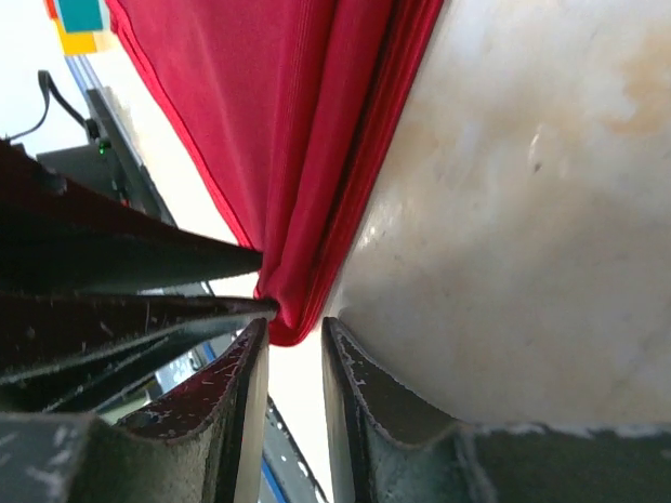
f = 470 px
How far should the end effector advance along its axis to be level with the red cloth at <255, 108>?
4.9 cm
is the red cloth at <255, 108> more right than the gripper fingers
no
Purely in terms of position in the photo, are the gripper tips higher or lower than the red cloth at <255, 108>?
lower
